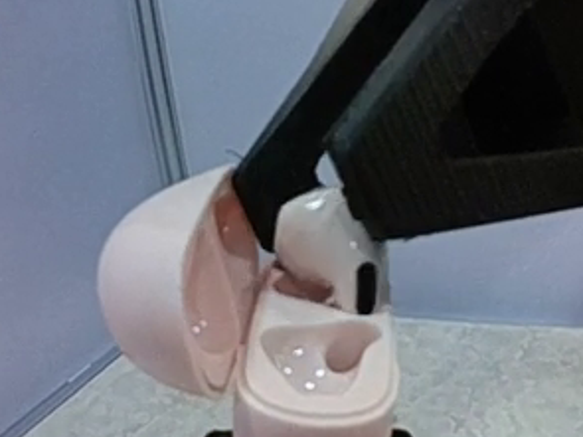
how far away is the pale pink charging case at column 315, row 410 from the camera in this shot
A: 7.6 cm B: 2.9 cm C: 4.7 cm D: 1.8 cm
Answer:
A
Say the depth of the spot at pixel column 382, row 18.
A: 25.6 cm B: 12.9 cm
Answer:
B
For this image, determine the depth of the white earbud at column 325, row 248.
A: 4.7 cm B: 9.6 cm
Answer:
B
